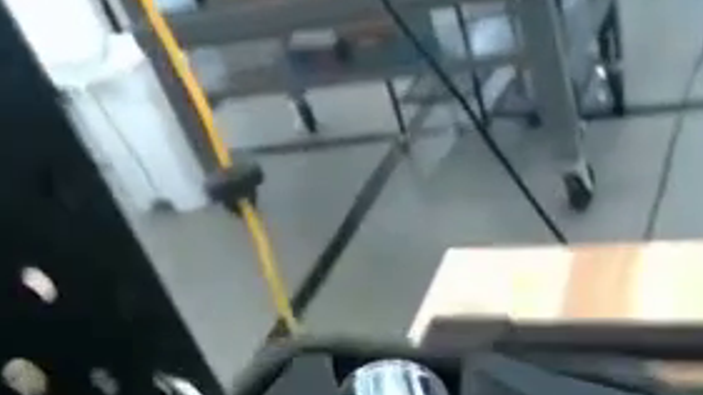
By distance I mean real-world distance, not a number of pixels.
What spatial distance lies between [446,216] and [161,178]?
1.224 meters

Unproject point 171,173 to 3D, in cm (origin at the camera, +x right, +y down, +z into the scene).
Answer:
(-66.6, -8.4, 299.7)

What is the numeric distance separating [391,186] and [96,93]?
3.776 feet

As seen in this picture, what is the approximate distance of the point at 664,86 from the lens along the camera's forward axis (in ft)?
8.285

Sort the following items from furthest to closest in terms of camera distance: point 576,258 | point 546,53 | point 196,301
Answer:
point 196,301, point 546,53, point 576,258

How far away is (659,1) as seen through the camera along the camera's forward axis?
308.9 centimetres

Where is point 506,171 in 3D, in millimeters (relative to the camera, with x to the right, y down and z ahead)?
(454, -74, 2402)

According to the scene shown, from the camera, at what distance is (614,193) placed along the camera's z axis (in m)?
2.134

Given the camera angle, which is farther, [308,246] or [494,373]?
[308,246]

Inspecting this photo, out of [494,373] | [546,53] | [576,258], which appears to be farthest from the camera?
[546,53]

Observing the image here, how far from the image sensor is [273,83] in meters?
2.572

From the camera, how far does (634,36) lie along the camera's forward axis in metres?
2.901

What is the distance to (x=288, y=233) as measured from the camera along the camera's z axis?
253.5 centimetres

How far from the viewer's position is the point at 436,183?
2489 millimetres

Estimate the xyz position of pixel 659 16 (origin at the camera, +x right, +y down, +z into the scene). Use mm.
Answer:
(1106, -649, 2976)

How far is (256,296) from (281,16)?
783mm

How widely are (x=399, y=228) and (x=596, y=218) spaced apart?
0.562 metres

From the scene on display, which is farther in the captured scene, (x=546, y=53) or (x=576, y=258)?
(x=546, y=53)

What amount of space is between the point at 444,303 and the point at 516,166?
5.944 ft

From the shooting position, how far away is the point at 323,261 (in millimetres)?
2317

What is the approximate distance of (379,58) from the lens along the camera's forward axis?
2345 millimetres

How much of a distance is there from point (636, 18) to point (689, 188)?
117.3 centimetres

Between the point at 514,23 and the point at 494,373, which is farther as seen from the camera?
the point at 514,23
